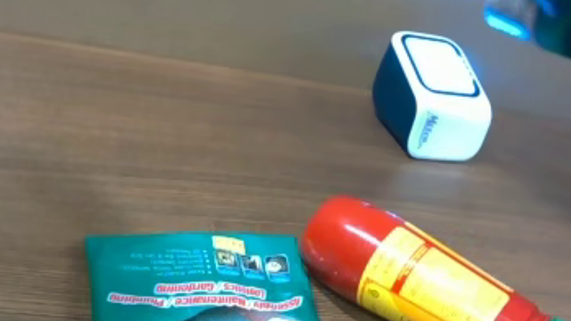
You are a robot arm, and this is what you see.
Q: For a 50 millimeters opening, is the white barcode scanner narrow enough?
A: No
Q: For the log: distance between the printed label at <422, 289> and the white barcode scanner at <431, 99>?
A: My estimate is 270 millimeters.
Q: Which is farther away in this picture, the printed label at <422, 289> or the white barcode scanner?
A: Probably the white barcode scanner.
